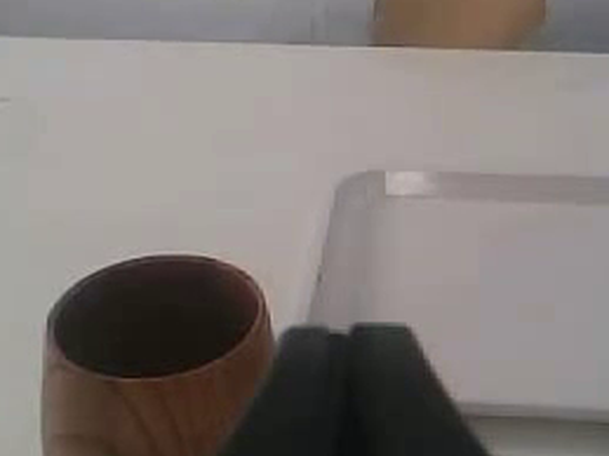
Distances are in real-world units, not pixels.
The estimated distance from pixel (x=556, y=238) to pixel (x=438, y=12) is 26 centimeters.
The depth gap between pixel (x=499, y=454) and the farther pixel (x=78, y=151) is 20 centimeters.
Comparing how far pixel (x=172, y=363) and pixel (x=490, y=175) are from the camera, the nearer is pixel (x=172, y=363).
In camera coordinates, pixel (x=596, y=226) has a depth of 54 centimeters.
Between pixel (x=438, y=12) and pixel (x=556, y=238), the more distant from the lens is pixel (x=438, y=12).
